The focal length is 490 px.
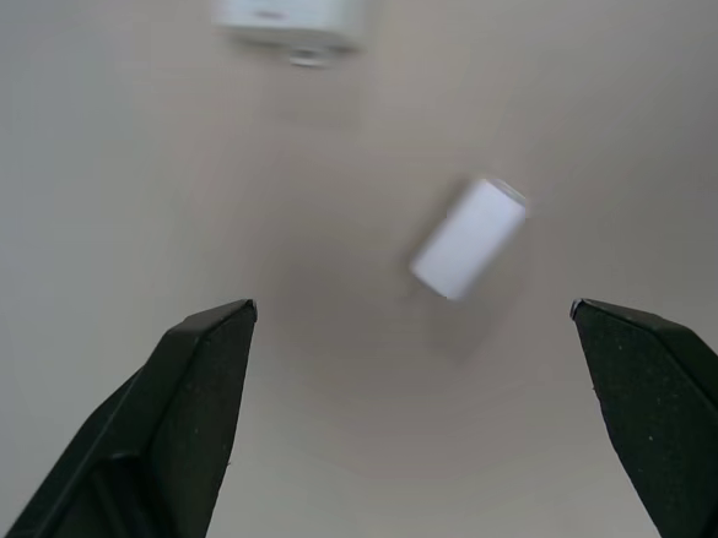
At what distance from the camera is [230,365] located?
0.287ft

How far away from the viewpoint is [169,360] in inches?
2.78

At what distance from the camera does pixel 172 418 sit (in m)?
0.064

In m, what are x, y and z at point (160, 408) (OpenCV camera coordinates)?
(-0.026, 0.018, 0.063)

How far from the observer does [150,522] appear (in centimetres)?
6.3

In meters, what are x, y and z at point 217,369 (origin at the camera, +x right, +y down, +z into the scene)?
(-0.023, 0.017, 0.081)

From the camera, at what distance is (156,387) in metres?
0.066

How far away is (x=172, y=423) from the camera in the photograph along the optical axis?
2.52 inches

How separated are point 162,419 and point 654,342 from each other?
2.91 inches

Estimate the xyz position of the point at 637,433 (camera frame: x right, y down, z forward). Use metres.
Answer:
(0.047, 0.028, 0.079)

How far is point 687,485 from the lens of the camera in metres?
0.066

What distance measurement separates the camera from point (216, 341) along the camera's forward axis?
8.0cm

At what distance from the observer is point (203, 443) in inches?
2.88
